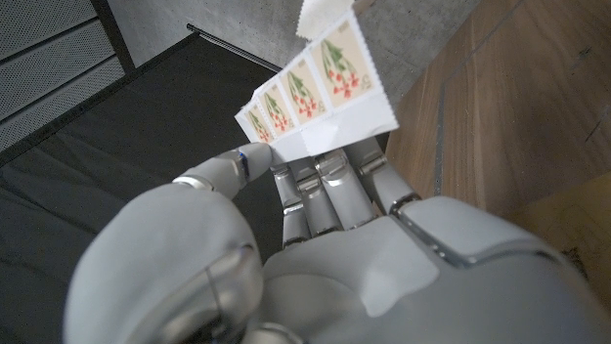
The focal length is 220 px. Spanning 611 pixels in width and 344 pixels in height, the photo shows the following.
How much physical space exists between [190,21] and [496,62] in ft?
3.900

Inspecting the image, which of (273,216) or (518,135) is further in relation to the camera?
(273,216)

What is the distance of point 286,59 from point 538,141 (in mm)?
910

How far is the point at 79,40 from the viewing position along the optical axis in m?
1.114

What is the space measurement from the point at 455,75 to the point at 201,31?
941mm

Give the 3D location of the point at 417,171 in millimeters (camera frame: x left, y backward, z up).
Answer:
(-245, -485, 0)

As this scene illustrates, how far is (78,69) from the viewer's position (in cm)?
117.0

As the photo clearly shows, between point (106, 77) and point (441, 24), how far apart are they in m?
1.742

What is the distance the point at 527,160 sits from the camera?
26.4 centimetres

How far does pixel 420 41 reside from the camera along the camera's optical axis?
0.734 meters

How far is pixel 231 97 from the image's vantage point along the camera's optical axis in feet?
2.519

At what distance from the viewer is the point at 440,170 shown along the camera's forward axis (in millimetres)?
412

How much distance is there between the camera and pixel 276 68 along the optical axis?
925 millimetres

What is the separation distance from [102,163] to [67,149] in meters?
0.088

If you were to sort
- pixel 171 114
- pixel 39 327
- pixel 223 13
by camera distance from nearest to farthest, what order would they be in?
1. pixel 39 327
2. pixel 171 114
3. pixel 223 13

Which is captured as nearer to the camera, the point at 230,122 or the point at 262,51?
the point at 230,122

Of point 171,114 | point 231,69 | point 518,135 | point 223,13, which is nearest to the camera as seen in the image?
point 518,135

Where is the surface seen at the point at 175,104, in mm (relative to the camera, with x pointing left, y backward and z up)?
(415, -685, 198)

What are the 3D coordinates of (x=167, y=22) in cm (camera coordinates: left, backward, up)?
(69.4, -109.1, 68.7)

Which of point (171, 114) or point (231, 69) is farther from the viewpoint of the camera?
point (231, 69)

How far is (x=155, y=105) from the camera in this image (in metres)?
0.662

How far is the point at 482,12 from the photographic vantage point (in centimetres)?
57.0

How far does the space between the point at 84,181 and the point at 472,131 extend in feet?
2.666
